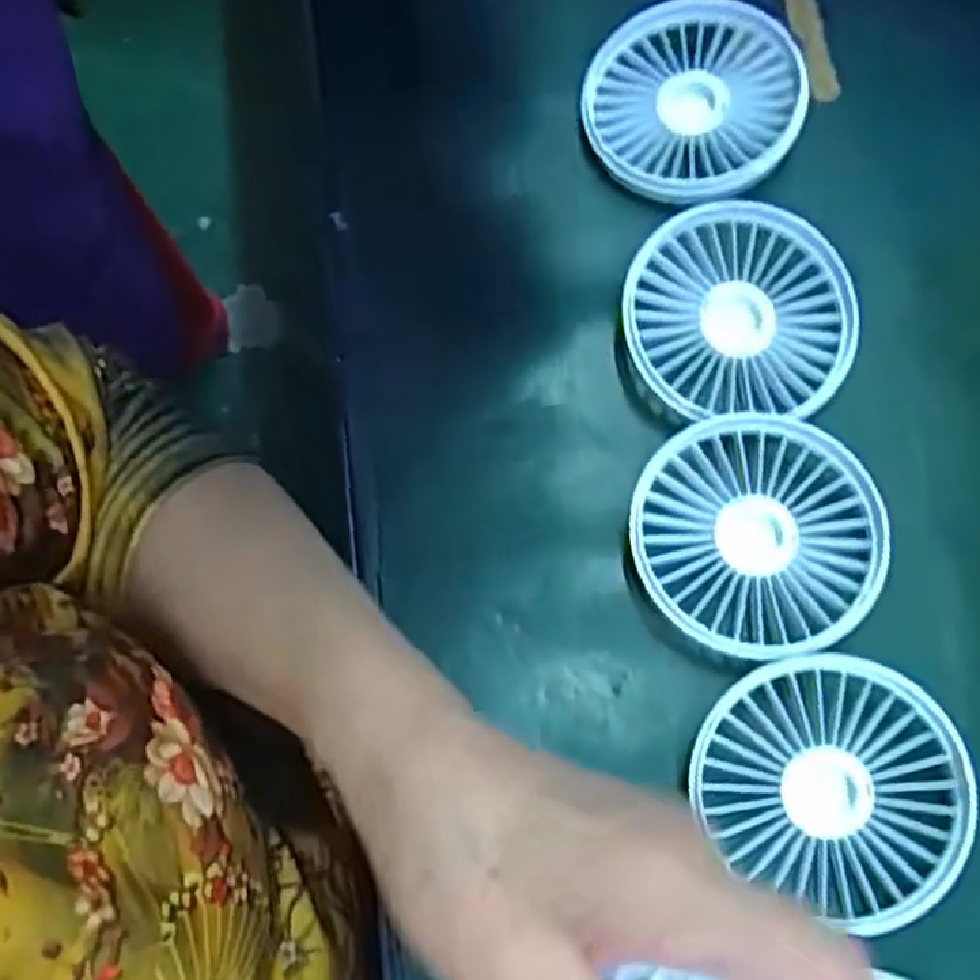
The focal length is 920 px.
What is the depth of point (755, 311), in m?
0.343
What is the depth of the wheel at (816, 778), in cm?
30.6
